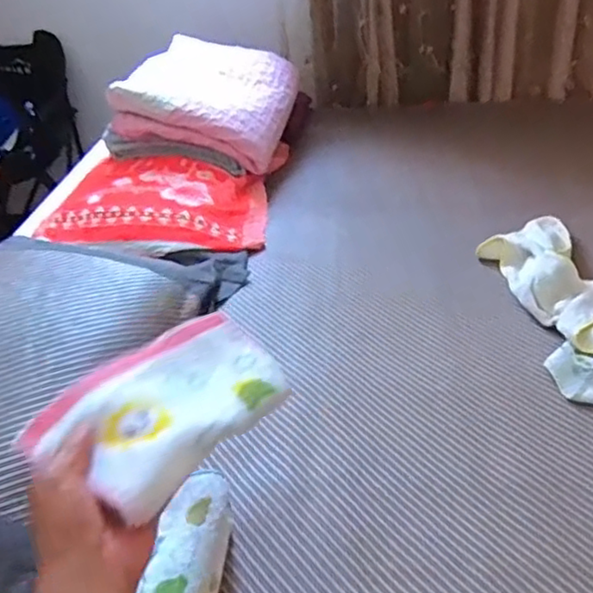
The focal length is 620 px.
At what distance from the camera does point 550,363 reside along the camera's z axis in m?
0.838

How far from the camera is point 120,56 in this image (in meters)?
1.941

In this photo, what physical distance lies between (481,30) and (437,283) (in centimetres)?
99.8

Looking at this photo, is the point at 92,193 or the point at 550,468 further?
the point at 92,193

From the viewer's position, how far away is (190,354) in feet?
1.800

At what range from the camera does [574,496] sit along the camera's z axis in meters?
0.694

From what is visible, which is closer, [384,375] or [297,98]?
[384,375]

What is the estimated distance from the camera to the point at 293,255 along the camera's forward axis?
113.1 cm

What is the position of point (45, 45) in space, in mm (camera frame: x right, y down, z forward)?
(-775, -775, 1925)

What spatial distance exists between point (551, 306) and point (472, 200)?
0.481 meters

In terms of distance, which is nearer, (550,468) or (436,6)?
(550,468)

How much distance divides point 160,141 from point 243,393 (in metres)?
0.999

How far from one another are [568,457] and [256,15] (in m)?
1.621

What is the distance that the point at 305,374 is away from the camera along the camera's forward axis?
0.857 metres

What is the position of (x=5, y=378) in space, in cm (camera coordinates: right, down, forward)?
(-33.7, 9.5, 72.3)

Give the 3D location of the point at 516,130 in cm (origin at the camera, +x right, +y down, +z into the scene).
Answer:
(66.5, -50.1, 188.4)

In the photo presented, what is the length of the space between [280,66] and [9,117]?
97.8cm

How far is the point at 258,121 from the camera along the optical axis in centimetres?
137.9

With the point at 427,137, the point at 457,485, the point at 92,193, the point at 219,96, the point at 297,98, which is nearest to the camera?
the point at 457,485

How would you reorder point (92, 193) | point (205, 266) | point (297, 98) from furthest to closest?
point (297, 98)
point (92, 193)
point (205, 266)

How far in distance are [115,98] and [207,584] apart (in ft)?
3.374

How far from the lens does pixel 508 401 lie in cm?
81.0

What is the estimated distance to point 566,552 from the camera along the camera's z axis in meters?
0.640
